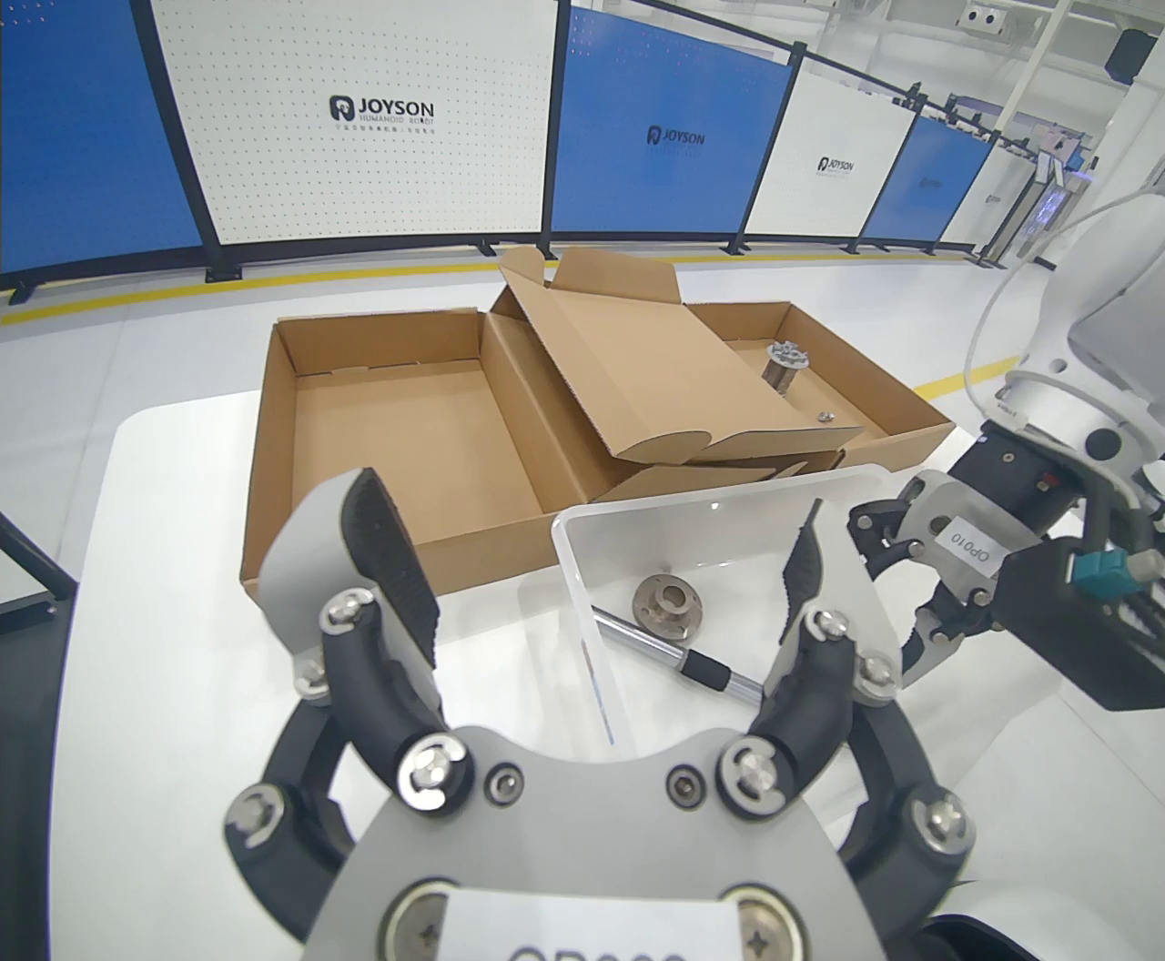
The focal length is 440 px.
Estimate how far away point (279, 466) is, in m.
0.374
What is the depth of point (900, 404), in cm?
55.0
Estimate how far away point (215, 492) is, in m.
0.387
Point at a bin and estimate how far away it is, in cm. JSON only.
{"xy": [583, 536], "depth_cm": 30.5}
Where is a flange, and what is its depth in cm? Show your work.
Location: (671, 601)
Opposite edges: (635, 590), (700, 623)
Apparent span = √((700 - 635)² + (623 - 590)²) = 73 px
Actual span ≈ 5.7 cm
Distance = focal length × actual span / apparent span = 440 × 5.7 / 73 = 34.4 cm
